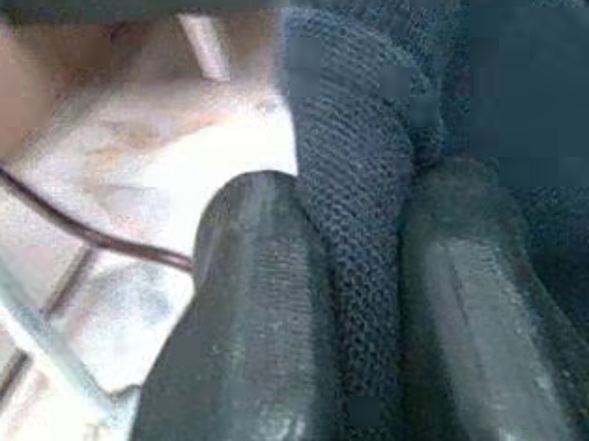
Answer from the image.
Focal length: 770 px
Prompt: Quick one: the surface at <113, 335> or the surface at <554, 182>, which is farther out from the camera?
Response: the surface at <113, 335>

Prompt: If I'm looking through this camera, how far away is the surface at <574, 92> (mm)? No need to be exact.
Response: approx. 106 mm

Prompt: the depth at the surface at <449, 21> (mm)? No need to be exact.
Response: approx. 88 mm

